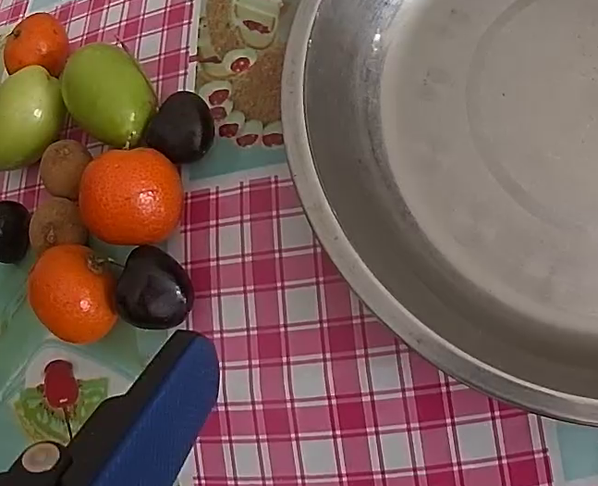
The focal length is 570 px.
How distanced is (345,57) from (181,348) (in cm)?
13.2

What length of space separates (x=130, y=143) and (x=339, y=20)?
3.71 inches

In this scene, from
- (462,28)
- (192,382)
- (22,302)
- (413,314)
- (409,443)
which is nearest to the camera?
(192,382)

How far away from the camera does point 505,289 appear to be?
0.176 meters

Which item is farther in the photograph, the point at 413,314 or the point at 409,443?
the point at 409,443

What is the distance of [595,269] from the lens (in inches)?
6.63

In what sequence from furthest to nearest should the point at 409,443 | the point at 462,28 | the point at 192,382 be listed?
the point at 462,28 → the point at 409,443 → the point at 192,382

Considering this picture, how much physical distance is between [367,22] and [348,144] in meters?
0.052

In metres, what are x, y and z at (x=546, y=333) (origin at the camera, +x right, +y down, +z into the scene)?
(0.077, 0.030, 0.165)

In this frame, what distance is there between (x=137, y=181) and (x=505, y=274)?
129 millimetres

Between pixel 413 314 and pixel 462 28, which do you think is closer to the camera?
pixel 413 314

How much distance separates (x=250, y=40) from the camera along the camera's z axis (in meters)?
0.235

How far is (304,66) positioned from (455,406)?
123mm

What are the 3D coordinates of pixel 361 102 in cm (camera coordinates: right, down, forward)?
(2.2, -5.1, 20.2)

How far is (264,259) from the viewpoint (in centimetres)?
20.7

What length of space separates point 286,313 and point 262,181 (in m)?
0.051

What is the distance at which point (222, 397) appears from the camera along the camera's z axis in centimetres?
19.8

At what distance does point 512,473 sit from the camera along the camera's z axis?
161 mm

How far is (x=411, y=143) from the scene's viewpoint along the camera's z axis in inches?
7.84

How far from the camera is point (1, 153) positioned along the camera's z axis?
0.232 metres

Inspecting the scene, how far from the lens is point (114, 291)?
0.202 m

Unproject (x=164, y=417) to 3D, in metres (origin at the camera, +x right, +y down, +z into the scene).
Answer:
(-0.025, 0.031, 0.096)

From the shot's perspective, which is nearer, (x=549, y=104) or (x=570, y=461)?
(x=570, y=461)
